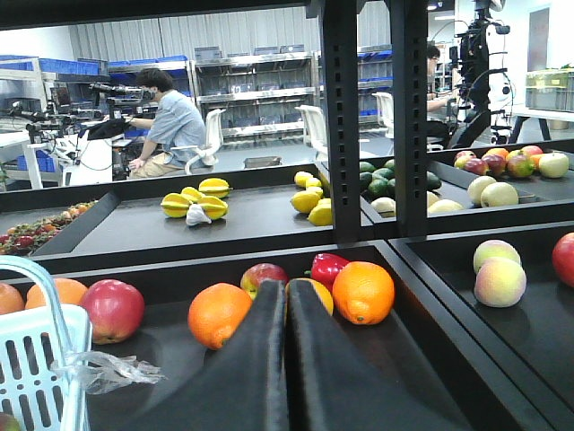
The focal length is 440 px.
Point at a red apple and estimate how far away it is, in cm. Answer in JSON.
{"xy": [497, 163], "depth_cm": 142.3}
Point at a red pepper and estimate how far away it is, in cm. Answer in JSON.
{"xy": [327, 264], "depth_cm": 76.3}
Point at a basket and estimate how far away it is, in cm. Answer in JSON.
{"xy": [37, 336], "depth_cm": 47.8}
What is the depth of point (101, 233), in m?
1.236
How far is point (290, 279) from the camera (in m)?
0.806
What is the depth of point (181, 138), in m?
3.344
